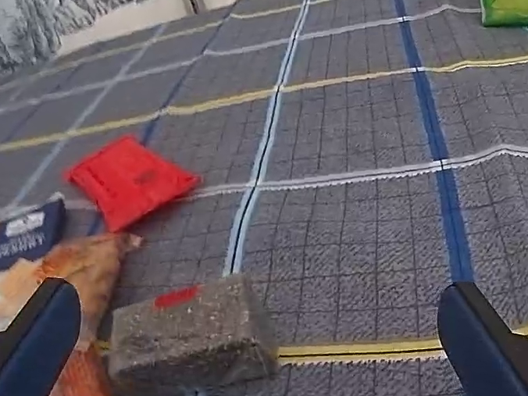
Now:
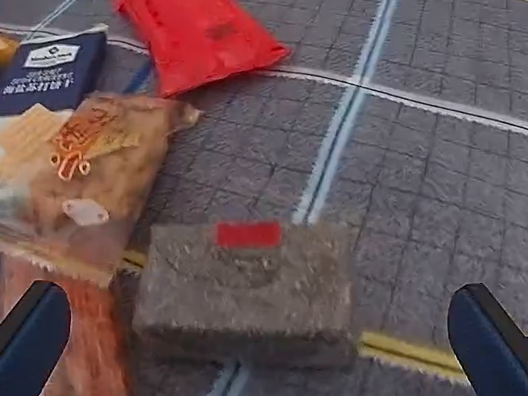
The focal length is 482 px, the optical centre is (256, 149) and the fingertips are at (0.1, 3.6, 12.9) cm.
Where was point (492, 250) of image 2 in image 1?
[368, 265]
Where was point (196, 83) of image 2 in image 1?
[134, 217]
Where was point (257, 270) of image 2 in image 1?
[184, 316]
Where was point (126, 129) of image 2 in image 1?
[85, 255]
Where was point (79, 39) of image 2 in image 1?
[43, 208]
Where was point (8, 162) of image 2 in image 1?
[7, 303]
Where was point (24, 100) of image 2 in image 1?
[10, 259]
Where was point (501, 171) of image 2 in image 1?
[371, 210]
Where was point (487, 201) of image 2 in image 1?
[361, 234]
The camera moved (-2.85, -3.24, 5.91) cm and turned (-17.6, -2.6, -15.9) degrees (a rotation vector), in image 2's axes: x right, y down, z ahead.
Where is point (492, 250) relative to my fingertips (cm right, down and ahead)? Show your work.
Same point in image 1: (368, 265)
Lens distortion: too large to triangulate
Estimated depth: about 14.6 cm
Right of the camera: about 8.0 cm
Down from the camera: about 3.4 cm
Offset = (right, down, depth) - fingertips = (8.0, 3.4, 14.6) - (0.1, 3.6, 12.9) = (7.9, -0.2, 1.7) cm
Would closing now pinch that exact spot? no
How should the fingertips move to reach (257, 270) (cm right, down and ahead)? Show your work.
Same point in image 1: (184, 316)
Lens distortion: small
Corrected for the turn = (184, 316) rotated by (17.6, 2.6, 15.9) degrees = (188, 142)
Parallax in y = 142 - 270 = -128 px
Pixels from centre = 142 - 149 = -7 px
Depth = (focal length * move down - pixels from centre * move ahead) / parallax = (482 * (-3.24) - (-7) * 5.91) / (-128) = (-1561.68 - (-41.37)) / (-128) = -1520.31 / (-128) = 11.9 cm
Right of the camera = (x - centre x) * depth / focal length = (257 - 256) * 11.9 / 482 = 0.0 cm
Down from the camera = (y - centre y) * depth / focal length = (270 - 149) * 11.9 / 482 = 3.0 cm
Offset = (right, down, depth) - fingertips = (0.0, 3.0, 11.9) - (0.1, 3.6, 12.9) = (-0.1, -0.6, -1.0) cm
Would closing now pinch that exact spot? yes
